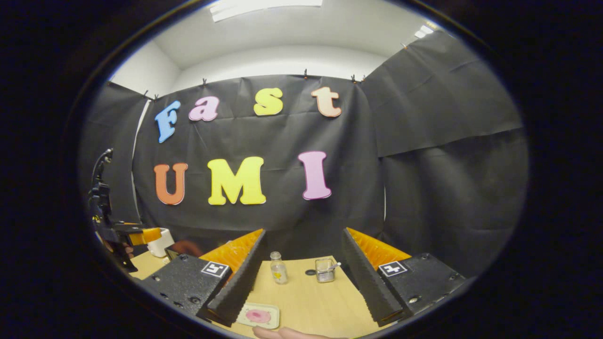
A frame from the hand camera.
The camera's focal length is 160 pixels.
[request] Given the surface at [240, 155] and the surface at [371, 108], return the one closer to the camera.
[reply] the surface at [240, 155]
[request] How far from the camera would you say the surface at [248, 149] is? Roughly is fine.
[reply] 85 cm
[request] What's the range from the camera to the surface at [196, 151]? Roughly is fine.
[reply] 78 cm
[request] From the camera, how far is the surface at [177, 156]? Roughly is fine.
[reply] 73 cm
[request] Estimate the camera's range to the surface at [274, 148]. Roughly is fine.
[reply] 87 cm
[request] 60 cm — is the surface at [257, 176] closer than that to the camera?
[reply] no
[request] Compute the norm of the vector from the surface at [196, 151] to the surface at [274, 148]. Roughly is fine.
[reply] 51 cm
